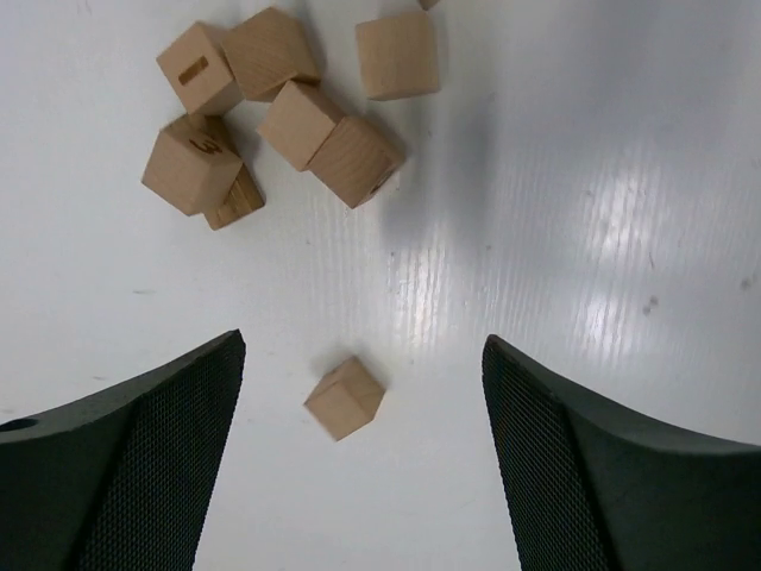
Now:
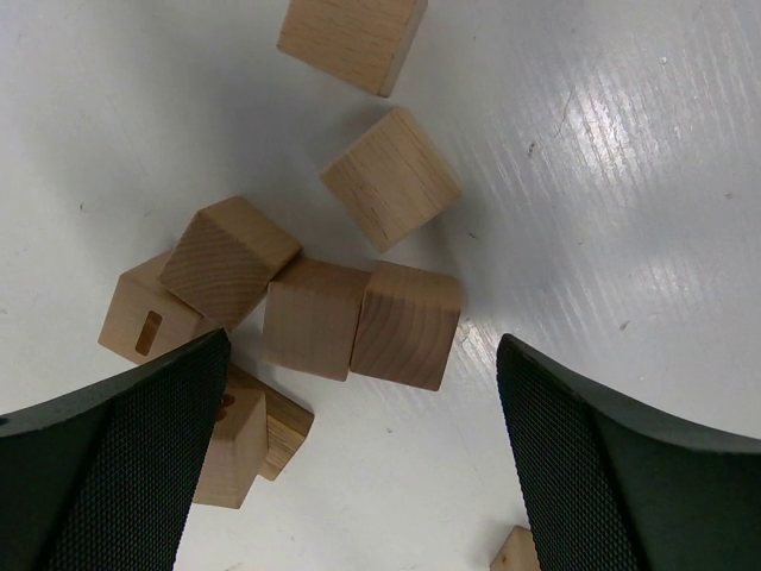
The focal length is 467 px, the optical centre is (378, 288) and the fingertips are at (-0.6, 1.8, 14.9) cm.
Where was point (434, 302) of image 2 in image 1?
[381, 147]
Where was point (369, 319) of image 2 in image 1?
[337, 137]
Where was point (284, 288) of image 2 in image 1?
[296, 88]
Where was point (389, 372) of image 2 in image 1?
[330, 180]
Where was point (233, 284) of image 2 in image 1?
[266, 68]
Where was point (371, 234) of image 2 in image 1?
[364, 80]
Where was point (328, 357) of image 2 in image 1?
[299, 149]
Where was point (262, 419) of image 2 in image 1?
[232, 175]
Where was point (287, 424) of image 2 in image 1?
[245, 193]
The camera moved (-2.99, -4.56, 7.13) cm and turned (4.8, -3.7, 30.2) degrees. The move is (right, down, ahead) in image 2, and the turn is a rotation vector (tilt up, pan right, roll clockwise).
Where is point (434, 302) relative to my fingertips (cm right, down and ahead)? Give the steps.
Same point in image 1: (381, 147)
Lens distortion: small
Corrected for the turn = (381, 147) rotated by (-4.8, 3.7, -30.2) degrees = (350, 197)
Parallax in y = 197 - 302 = -105 px
Pixels from centre = 197 - 288 = -91 px
Depth = (focal length * move down - pixels from centre * move ahead) / parallax = (467 * (-4.56) - (-91) * 7.13) / (-105) = (-2129.52 - (-648.83)) / (-105) = -1480.69 / (-105) = 14.1 cm
Right of the camera = (x - centre x) * depth / focal length = (434 - 378) * 14.1 / 467 = 1.7 cm
Down from the camera = (y - centre y) * depth / focal length = (302 - 288) * 14.1 / 467 = 0.4 cm
From the fingertips = (right, down, depth) - fingertips = (1.7, 0.4, 14.1) - (-0.6, 1.8, 14.9) = (2.3, -1.4, -0.8) cm
If I closed now, would that point be between the fingertips? maybe
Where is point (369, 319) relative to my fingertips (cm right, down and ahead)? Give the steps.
Same point in image 1: (337, 137)
Lens distortion: small
Corrected for the turn = (337, 137) rotated by (-4.8, 3.7, -30.2) degrees = (308, 210)
Parallax in y = 210 - 319 = -109 px
Pixels from centre = 210 - 288 = -78 px
Depth = (focal length * move down - pixels from centre * move ahead) / parallax = (467 * (-4.56) - (-78) * 7.13) / (-109) = (-2129.52 - (-556.14)) / (-109) = -1573.38 / (-109) = 14.4 cm
Right of the camera = (x - centre x) * depth / focal length = (369 - 378) * 14.4 / 467 = -0.3 cm
Down from the camera = (y - centre y) * depth / focal length = (319 - 288) * 14.4 / 467 = 1.0 cm
From the fingertips = (right, down, depth) - fingertips = (-0.3, 1.0, 14.4) - (-0.6, 1.8, 14.9) = (0.3, -0.8, -0.5) cm
If I closed now, would that point be between the fingertips? yes
